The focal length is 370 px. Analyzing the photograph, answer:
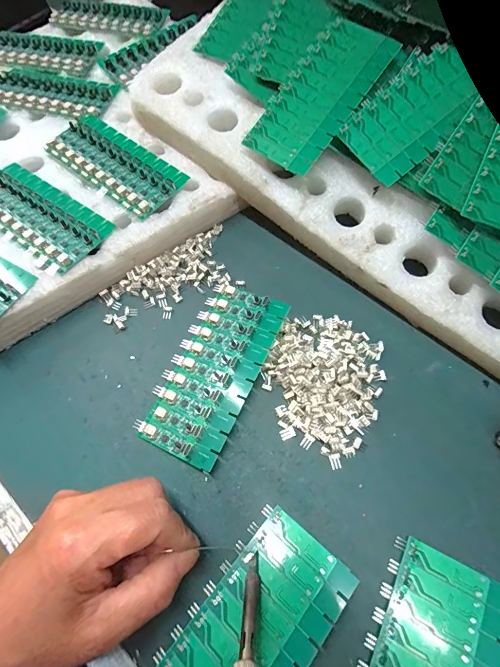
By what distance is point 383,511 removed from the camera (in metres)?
0.248

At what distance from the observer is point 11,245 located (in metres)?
0.309

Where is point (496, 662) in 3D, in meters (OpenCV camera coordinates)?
(0.134, 0.178, 0.201)

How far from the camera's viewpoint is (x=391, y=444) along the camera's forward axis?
0.267 metres

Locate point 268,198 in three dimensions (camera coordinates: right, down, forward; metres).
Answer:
(0.016, -0.113, 0.313)

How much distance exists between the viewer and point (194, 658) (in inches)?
8.19

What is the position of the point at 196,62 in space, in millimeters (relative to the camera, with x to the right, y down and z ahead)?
(-51, -257, 352)

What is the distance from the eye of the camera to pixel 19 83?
0.406m

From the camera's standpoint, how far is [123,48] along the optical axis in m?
0.422

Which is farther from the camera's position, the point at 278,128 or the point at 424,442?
the point at 278,128

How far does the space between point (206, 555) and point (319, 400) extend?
127 millimetres

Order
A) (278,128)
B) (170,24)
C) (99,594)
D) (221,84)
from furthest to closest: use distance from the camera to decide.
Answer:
1. (170,24)
2. (221,84)
3. (278,128)
4. (99,594)

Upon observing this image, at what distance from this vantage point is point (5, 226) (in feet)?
1.027

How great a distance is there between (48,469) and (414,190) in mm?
350

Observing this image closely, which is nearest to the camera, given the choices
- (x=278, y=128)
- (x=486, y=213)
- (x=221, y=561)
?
(x=221, y=561)

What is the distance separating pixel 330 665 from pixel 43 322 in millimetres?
311

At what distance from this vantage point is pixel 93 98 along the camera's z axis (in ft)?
1.286

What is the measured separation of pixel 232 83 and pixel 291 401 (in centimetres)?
29.1

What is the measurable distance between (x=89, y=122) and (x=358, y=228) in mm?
286

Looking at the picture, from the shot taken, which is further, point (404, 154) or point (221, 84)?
point (221, 84)

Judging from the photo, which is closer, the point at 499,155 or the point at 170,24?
the point at 499,155

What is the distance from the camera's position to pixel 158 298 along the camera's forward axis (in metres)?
0.323

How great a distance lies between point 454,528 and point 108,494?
221 mm
